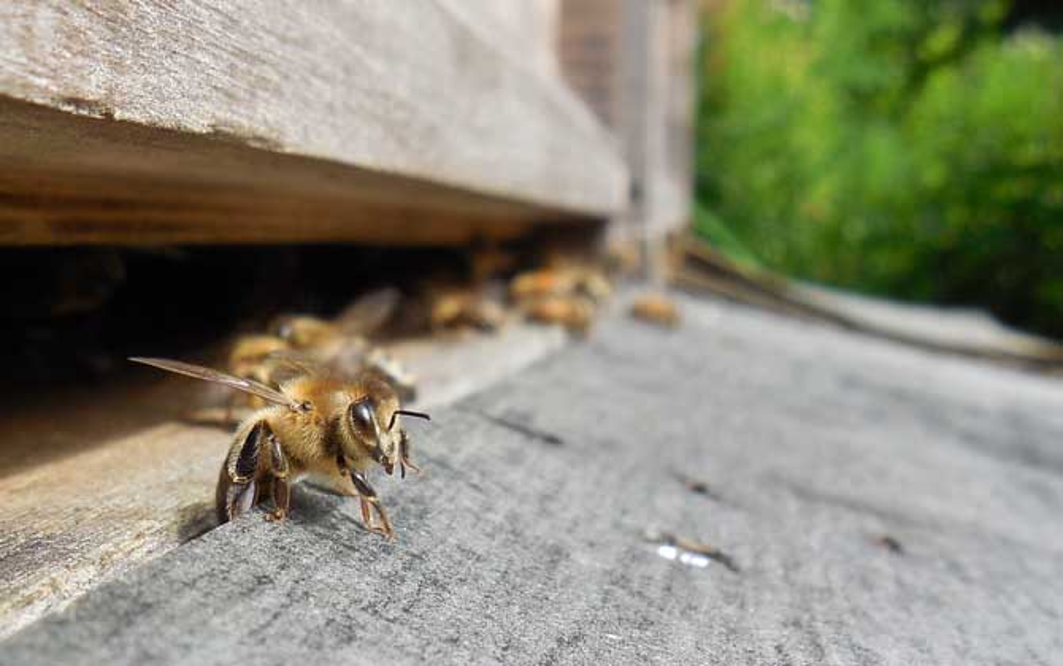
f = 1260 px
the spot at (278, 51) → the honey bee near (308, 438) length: 18 mm.
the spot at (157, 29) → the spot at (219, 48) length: 4 mm.
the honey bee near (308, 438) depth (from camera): 59 mm.
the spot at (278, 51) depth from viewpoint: 55 mm.
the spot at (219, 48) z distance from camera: 51 mm.
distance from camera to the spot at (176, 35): 49 mm.
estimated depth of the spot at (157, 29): 48 mm.
